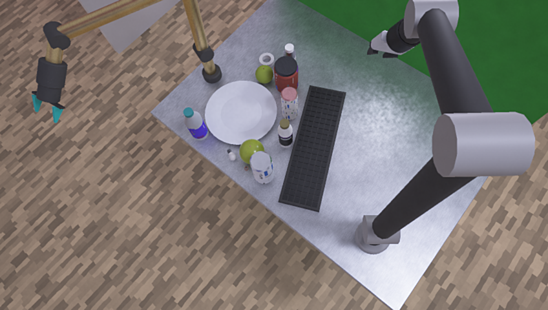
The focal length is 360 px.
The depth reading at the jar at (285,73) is 1.176 m.
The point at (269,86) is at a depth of 1.300 m.
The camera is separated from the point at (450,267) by 1.909 m.
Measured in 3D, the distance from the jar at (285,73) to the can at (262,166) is 0.331 m.
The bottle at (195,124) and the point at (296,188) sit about 0.376 m from each other.
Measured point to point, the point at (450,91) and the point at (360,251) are 0.683 m apart.
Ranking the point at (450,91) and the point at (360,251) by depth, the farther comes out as the point at (360,251).
